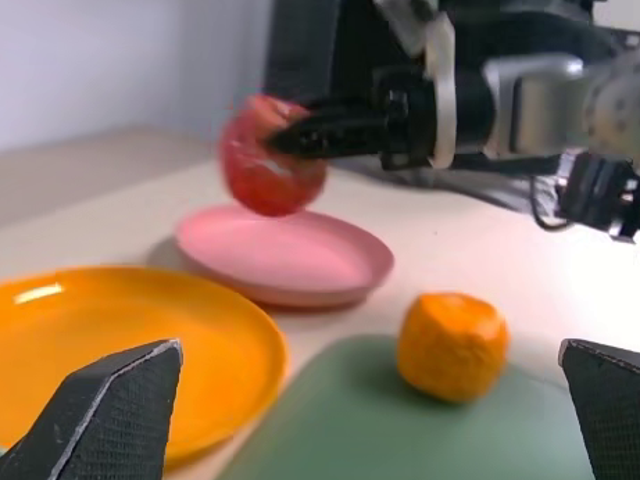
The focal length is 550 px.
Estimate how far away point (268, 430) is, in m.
0.29
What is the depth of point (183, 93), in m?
0.98
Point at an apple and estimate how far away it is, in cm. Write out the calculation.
Pixel: (271, 185)
Edge pixels: (248, 100), (291, 213)
Apparent size = sqrt((291 - 248)^2 + (213 - 100)^2) = 121 px
Actual size ≈ 7.8 cm
Depth = focal length * actual size / apparent size = 550 * 7.8 / 121 = 35.5 cm
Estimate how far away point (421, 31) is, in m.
0.34
